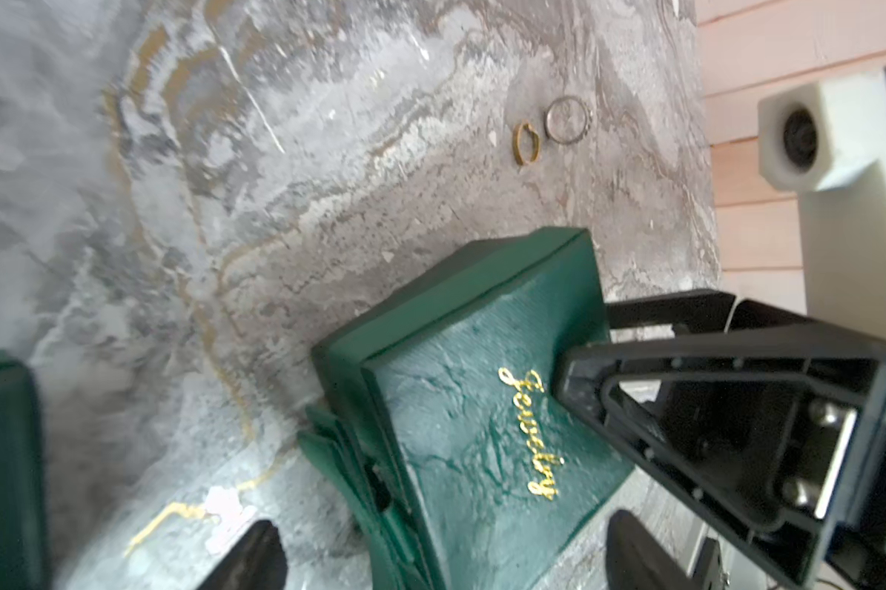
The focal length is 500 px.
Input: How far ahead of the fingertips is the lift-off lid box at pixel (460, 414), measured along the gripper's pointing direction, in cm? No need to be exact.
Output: 4
